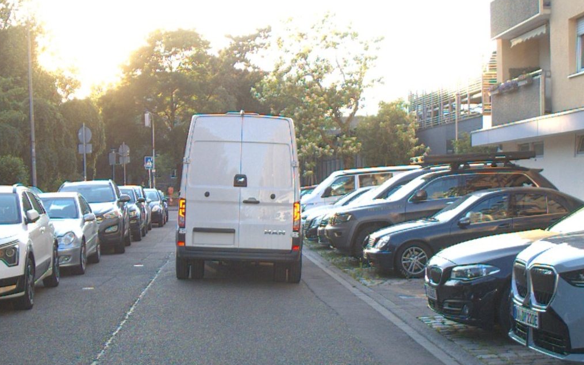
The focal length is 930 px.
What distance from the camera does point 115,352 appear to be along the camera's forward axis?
848 cm

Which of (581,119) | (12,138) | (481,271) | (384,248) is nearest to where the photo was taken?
(481,271)

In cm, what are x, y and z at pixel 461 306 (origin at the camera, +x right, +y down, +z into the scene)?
(169, 118, 943)

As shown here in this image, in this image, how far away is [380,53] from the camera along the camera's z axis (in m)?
63.2

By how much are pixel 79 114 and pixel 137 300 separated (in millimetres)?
33705

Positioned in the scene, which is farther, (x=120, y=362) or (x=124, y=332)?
(x=124, y=332)

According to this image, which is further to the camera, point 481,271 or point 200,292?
point 200,292

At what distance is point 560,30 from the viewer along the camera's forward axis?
81.3 ft

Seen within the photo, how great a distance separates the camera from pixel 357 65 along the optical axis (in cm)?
6292

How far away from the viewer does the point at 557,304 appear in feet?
23.1

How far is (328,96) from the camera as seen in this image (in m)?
62.2

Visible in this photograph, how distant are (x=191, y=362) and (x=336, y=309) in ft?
12.8

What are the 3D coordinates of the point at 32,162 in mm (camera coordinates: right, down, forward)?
(-11821, -843, 41703)

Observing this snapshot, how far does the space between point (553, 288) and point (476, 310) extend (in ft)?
6.70

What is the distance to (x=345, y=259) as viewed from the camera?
19966mm

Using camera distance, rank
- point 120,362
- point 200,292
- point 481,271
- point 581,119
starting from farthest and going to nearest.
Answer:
point 581,119 > point 200,292 > point 481,271 > point 120,362

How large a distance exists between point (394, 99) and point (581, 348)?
59.2 metres

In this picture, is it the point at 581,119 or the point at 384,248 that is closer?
the point at 384,248

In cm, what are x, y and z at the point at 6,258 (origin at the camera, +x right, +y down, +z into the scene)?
(-342, 88, 1095)

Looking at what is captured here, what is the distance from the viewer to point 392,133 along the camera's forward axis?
6631 centimetres

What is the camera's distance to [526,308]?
750 cm

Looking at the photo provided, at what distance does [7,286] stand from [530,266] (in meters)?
6.32

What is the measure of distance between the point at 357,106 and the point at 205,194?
169 feet
